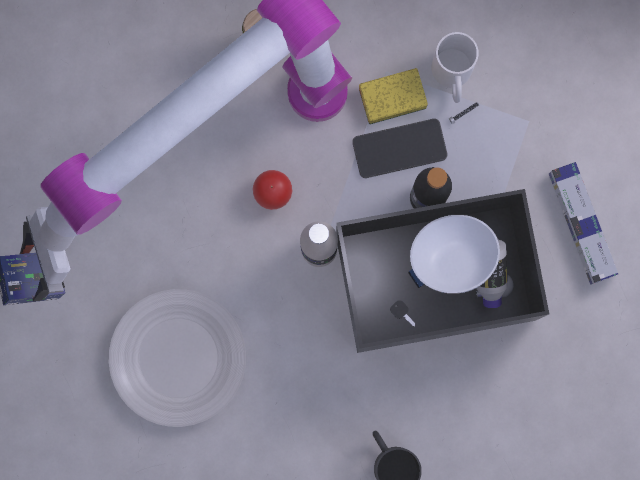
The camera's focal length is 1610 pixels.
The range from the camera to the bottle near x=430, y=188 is 2.5 m.
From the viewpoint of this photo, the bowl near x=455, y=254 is 2.5 m away.
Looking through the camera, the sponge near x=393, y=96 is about 2.7 m away.
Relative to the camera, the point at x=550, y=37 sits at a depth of 2.7 m.
